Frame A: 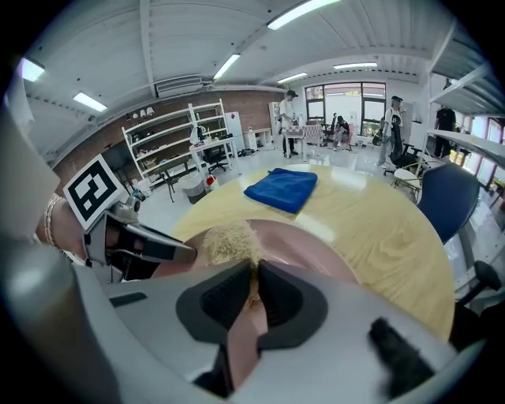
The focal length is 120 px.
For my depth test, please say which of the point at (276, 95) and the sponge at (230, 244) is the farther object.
the point at (276, 95)

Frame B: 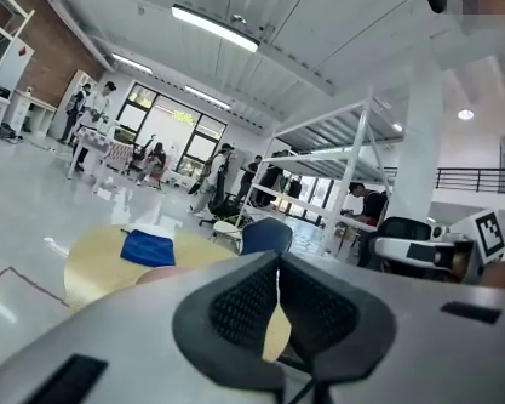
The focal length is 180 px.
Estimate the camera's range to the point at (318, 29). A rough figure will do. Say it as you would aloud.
five feet

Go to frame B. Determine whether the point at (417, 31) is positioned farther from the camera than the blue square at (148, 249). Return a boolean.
true

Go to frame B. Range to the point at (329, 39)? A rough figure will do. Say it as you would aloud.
five feet

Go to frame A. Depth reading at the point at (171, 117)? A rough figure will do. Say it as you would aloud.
nine feet

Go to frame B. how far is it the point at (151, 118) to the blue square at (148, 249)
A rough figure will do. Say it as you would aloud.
eighteen feet

